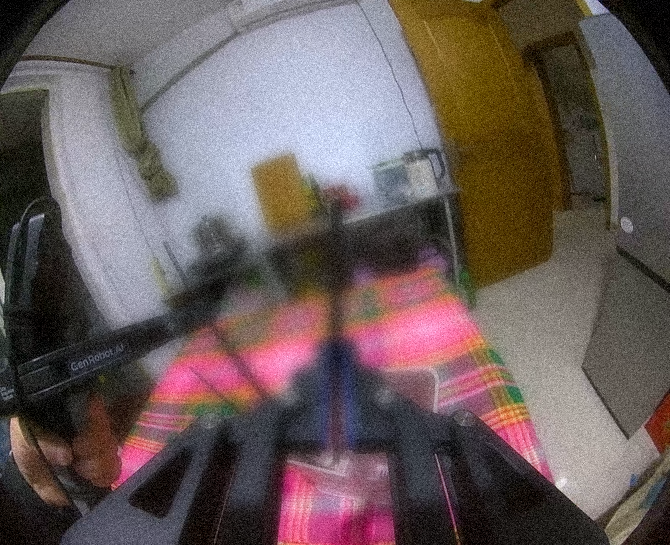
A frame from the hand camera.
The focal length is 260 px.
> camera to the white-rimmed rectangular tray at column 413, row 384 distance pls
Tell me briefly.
Looks like 0.21 meters.
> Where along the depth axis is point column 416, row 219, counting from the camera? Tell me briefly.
I'd estimate 1.49 meters.
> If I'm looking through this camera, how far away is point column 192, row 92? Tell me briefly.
Depth: 1.23 meters.
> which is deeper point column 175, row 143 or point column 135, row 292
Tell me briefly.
The more distant is point column 175, row 143.
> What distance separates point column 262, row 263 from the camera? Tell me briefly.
Its depth is about 1.32 meters.
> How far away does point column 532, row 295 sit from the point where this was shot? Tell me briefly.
Close to 1.27 meters.
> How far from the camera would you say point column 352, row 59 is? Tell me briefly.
Estimated at 1.20 meters.
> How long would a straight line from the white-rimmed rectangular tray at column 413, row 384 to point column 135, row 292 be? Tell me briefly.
Around 1.51 meters, point to point.
